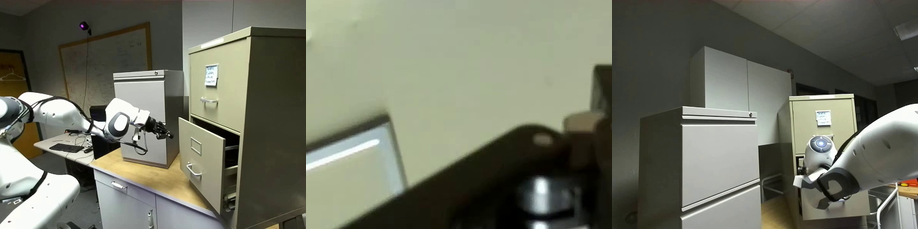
How far is the spot at pixel 331,207 from me, looking through this camera?
(A) 14 cm (B) 26 cm (C) 49 cm
=> B
How far apart are the spot at pixel 479,213 and the spot at pixel 558,1 in real space, point to point?
(A) 15 cm (B) 31 cm
=> A
in the picture how much farther away the spot at pixel 430,61 is than the spot at pixel 555,204
(A) 19 cm (B) 12 cm (C) 43 cm (D) 29 cm
=> B
Check: the spot at pixel 479,213 nearer than 15 cm to camera?
(A) No (B) Yes
=> B
Would the spot at pixel 325,66 be farther from the viewpoint than the spot at pixel 558,1?
(A) No (B) Yes
=> B
